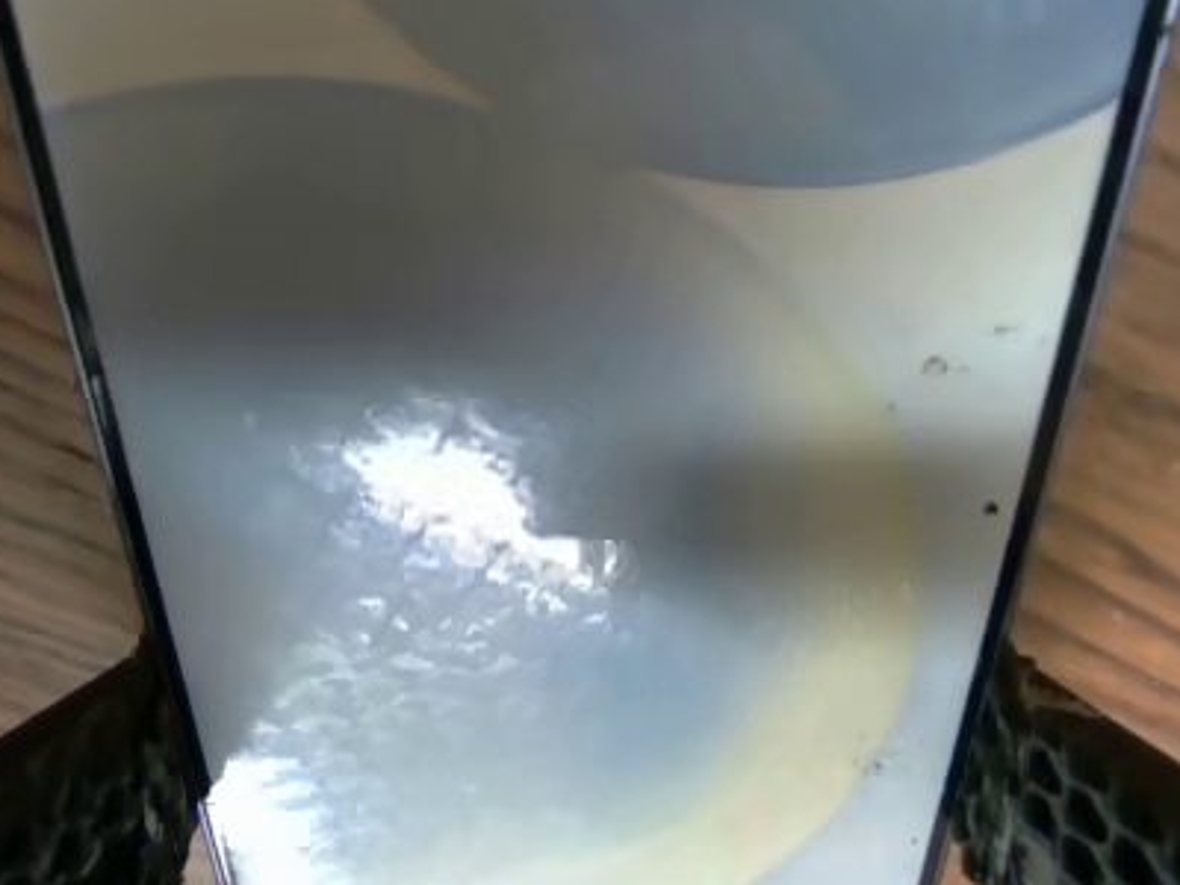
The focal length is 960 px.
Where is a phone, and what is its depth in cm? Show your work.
Pixel: (567, 364)
Edge pixels: (81, 362), (1078, 362)
Apparent size = 1078 - 81 = 997 px
Real size ~ 7.3 cm
Depth = focal length * real size / apparent size = 960 * 7.3 / 997 = 7.0 cm
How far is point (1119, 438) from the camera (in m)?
0.09
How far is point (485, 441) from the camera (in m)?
0.07
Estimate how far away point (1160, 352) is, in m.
0.08
